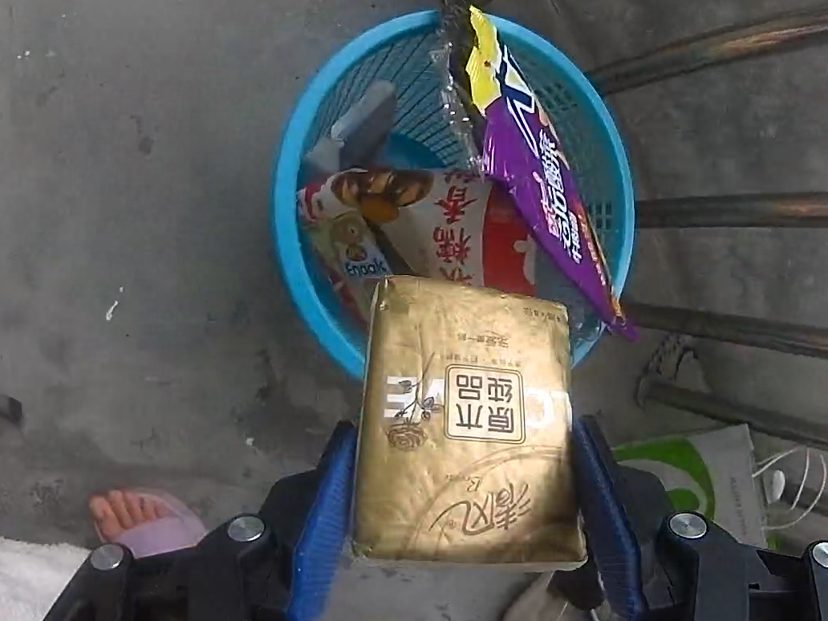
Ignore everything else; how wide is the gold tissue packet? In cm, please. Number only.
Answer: 4.9
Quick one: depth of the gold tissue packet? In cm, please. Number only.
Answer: 11.2
